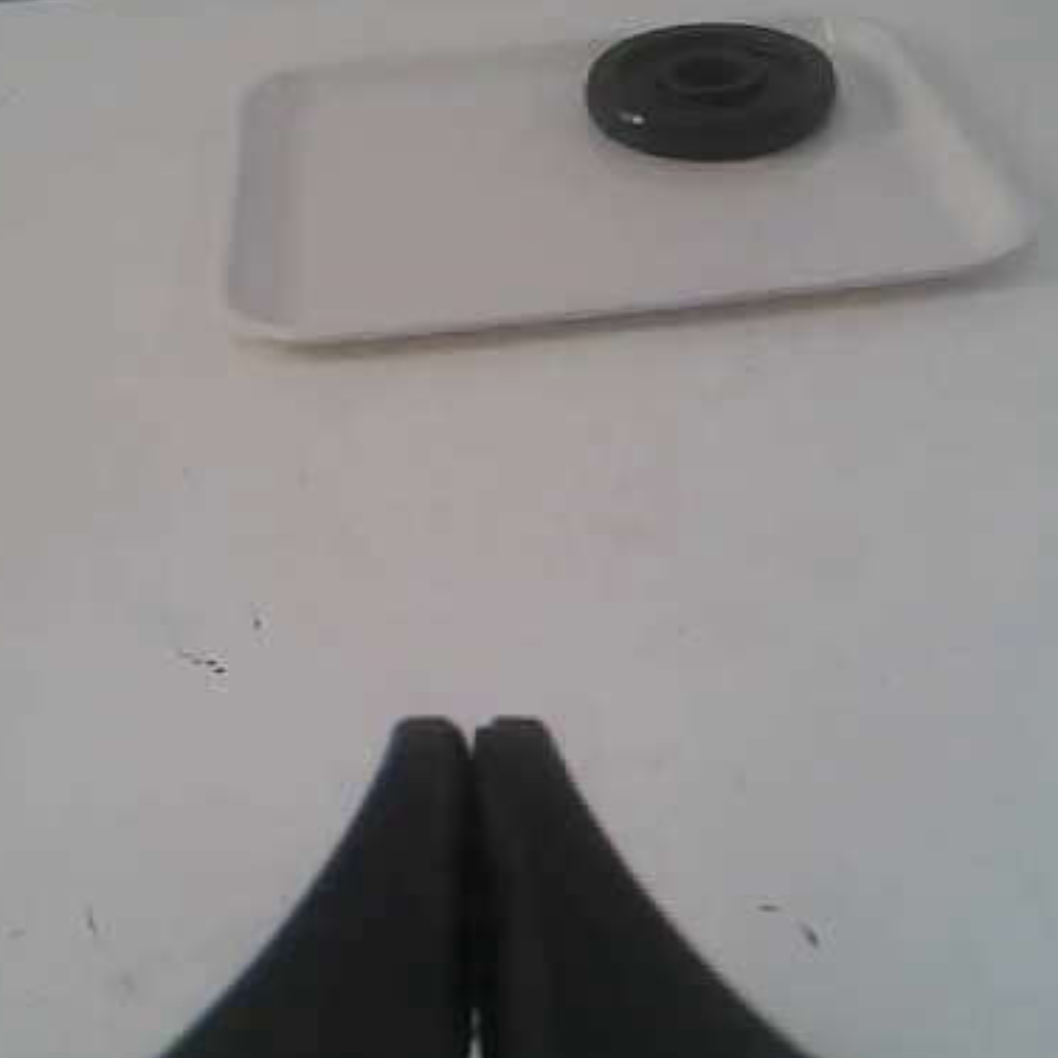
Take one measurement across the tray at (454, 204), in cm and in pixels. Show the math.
Actual span ≈ 25.5 cm
Opposite edges: (235, 212), (969, 143)
Span in pixels = √((969 − 235)² + (212 − 143)²) = 737 px
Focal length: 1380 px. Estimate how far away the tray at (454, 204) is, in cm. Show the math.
Depth = focal length × actual span ÷ span in pixels = 1380 × 25.5 ÷ 737 = 47.7 cm
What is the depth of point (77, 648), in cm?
34.2
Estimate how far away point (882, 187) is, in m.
0.47
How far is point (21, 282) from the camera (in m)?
0.47
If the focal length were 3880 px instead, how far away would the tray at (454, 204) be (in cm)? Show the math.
Depth = focal length × actual span ÷ span in pixels = 3880 × 25.5 ÷ 737 = 134.2 cm
